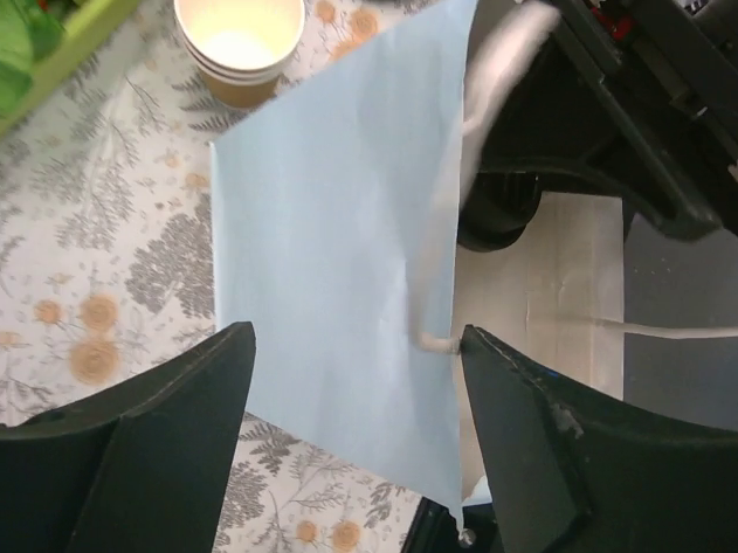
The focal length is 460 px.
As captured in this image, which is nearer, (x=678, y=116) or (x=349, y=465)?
(x=678, y=116)

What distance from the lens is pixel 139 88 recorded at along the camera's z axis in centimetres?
40.1

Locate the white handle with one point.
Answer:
(434,340)

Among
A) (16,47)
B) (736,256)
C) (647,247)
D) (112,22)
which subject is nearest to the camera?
(16,47)

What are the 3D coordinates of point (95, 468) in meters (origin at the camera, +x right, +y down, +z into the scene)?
(-0.038, 0.027, 0.062)

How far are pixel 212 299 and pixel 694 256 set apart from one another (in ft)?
1.854

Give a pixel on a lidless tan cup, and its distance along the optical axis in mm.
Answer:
[240, 36], 311 mm

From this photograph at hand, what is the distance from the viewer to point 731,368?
0.576 meters

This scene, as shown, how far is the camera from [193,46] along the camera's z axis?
12.03 inches

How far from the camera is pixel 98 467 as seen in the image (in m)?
0.063

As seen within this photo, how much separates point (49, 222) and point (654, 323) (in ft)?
2.101

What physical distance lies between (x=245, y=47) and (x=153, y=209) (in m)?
0.170

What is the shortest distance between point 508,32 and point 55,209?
38.4cm

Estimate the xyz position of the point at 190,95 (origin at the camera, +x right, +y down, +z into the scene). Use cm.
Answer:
(-16.2, -16.4, 41.2)

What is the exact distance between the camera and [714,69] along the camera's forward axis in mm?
134

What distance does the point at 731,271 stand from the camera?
58.2 cm

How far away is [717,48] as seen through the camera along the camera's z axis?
13.4 centimetres

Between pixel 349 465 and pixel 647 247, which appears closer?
pixel 349 465

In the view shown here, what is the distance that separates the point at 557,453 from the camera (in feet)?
0.260
